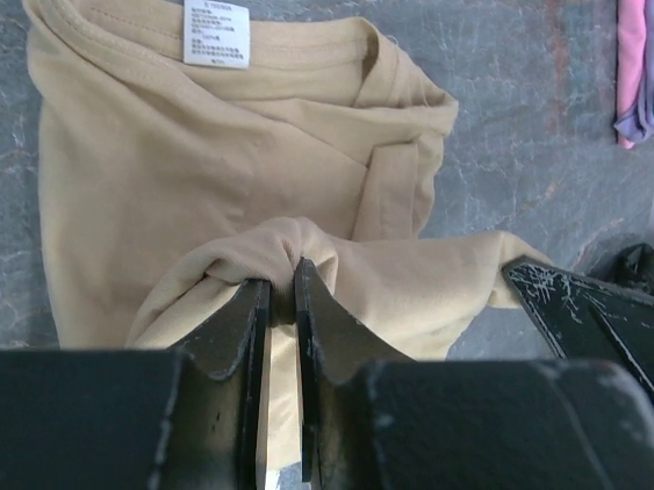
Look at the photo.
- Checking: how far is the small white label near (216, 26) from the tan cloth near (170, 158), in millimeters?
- As the crow flies, the small white label near (216, 26) to the tan cloth near (170, 158) is 68 mm.
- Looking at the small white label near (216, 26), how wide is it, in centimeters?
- For the small white label near (216, 26), the width is 3.0 cm.
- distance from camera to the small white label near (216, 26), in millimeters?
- The small white label near (216, 26) is at a depth of 215 mm.
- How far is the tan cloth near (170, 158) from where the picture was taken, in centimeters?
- In this image, the depth of the tan cloth near (170, 158) is roughly 20.4 cm.
